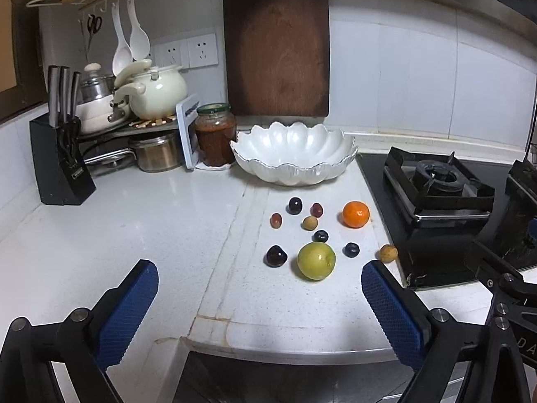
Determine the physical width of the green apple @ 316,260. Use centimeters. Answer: 4.6 cm
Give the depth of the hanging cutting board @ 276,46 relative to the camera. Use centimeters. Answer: 56.0 cm
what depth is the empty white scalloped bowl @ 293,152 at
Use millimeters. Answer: 645 mm
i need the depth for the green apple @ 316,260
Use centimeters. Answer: 28.7 cm
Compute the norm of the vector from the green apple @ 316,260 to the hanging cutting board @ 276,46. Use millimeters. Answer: 518 mm
